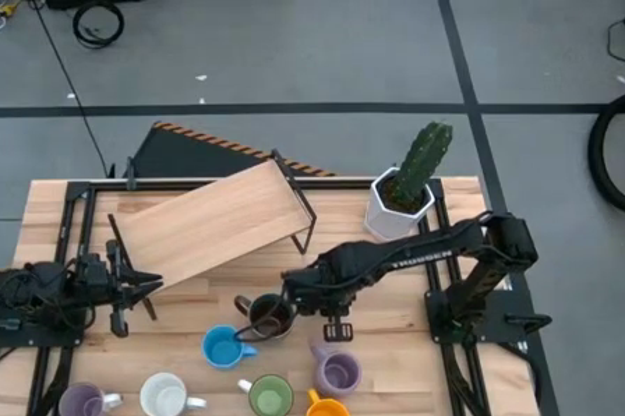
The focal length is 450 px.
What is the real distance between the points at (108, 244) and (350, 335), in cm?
49.5
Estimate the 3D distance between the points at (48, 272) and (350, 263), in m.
0.50
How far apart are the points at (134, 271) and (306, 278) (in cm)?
32.0
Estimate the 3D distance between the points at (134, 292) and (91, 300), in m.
0.08
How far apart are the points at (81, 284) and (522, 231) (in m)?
0.74
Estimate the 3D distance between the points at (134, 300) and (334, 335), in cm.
38.7
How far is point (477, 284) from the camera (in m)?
0.81
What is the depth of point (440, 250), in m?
0.67
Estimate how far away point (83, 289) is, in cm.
80.4
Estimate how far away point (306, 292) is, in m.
0.78
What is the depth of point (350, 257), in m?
0.72
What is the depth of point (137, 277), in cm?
83.5
